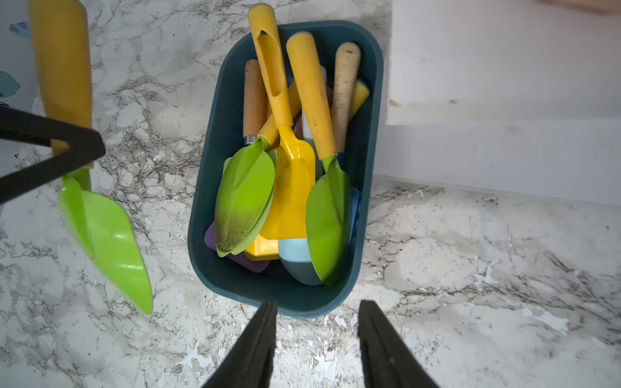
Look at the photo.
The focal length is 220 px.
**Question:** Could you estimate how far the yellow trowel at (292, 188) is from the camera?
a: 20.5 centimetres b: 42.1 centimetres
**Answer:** a: 20.5 centimetres

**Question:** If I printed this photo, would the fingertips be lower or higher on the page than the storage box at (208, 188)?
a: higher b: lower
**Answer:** b: lower

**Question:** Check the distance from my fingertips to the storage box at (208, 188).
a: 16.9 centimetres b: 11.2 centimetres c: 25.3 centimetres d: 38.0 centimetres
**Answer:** a: 16.9 centimetres

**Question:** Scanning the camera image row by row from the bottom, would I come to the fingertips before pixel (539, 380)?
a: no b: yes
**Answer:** a: no

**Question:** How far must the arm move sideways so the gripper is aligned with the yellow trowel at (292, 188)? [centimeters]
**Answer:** 2.0 centimetres to the left

